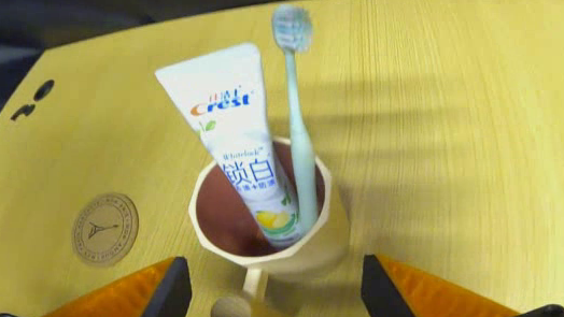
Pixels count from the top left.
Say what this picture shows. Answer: A tube of Crest toothpaste and a pale blue-green toothbrush stand in a mug on a light wooden surface, with the gripper's fingers at the bottom edge.
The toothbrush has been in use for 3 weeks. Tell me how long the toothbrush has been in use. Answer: 3 weeks
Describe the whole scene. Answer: A light mug with a reddish-brown inside sits on a yellowish wood-grain surface, holding a white toothpaste tube and a pale blue-green toothbrush. To the left is a round brown mark with a tower design, and there are small dark shapes near the upper left edge. Black and orange gripper fingers reach in from the bottom corners.
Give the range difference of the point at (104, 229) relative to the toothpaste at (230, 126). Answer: The point at (104, 229) is 153 mm farther back.
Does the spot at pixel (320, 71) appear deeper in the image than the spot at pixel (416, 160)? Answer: yes
